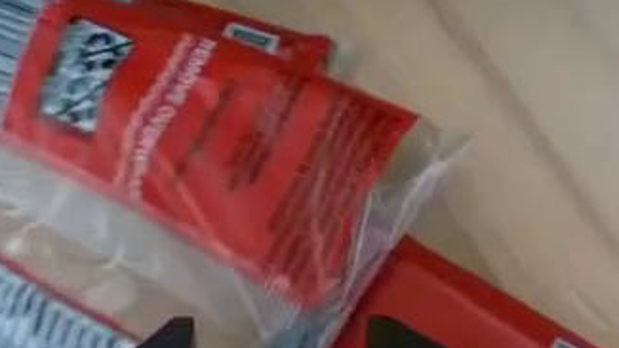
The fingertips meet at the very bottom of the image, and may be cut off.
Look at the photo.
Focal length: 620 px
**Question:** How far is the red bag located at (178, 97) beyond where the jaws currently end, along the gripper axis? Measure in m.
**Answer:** 0.032 m

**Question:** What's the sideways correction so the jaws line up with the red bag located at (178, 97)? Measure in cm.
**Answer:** 2.1 cm to the left

